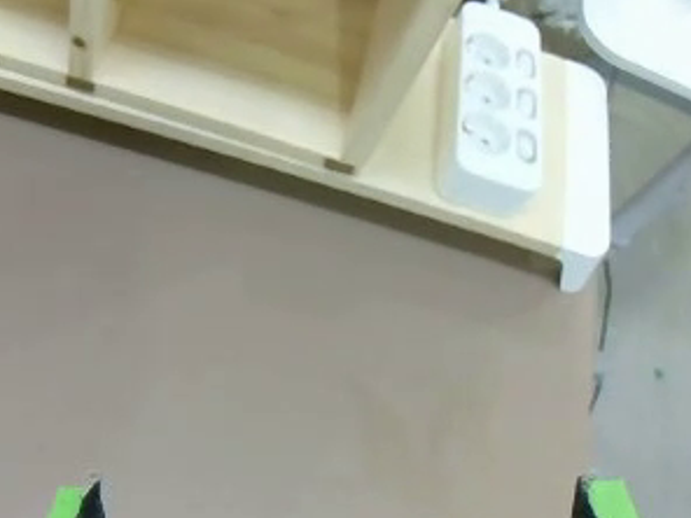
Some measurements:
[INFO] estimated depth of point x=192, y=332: 56.7 centimeters.
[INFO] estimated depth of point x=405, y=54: 48.6 centimeters.
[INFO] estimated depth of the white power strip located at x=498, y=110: 61.8 centimeters.
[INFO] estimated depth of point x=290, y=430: 55.6 centimeters.
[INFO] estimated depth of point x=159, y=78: 56.7 centimeters.
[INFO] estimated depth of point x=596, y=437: 169.6 centimeters.
